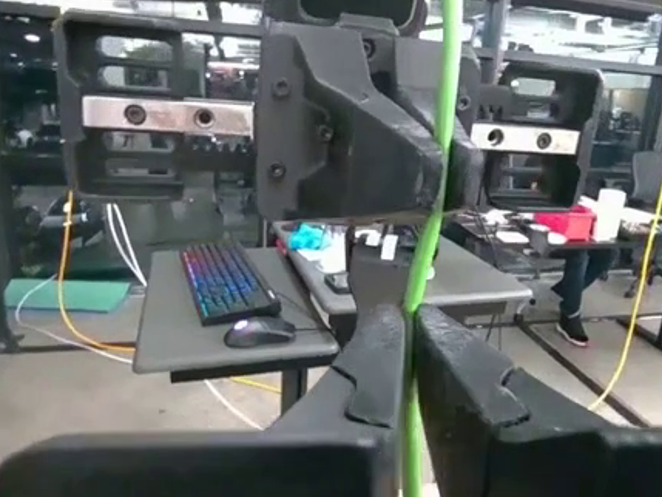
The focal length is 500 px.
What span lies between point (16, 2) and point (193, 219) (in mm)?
1555

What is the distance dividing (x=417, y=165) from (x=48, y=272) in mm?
3760

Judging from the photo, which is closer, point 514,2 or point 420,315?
point 420,315

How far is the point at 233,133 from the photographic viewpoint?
163 mm

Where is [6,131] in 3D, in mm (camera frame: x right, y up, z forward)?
(-1942, 703, 3112)

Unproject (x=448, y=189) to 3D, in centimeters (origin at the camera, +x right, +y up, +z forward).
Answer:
(2.5, 1.3, 10.4)

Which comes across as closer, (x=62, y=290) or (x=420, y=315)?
(x=420, y=315)

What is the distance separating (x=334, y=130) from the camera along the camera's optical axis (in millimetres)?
141

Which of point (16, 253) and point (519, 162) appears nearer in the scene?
point (519, 162)

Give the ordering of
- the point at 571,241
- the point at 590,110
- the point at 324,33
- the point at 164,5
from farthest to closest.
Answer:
the point at 164,5, the point at 571,241, the point at 590,110, the point at 324,33

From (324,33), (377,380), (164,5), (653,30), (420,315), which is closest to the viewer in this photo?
(377,380)

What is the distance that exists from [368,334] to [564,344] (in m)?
3.121

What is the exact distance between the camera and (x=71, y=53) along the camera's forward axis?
146mm

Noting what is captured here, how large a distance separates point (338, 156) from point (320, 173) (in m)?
0.012

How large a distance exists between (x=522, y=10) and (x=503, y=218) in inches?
72.72

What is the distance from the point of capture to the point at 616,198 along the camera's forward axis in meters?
2.210

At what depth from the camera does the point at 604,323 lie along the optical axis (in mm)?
3109

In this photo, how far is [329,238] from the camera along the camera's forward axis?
1.141m

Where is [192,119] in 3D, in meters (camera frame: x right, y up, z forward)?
(-0.043, 0.040, 0.158)

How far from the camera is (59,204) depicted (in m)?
3.261

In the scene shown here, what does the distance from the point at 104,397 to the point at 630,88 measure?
389.5 cm

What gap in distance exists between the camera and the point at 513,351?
2.776 m

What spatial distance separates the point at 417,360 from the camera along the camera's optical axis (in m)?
0.094
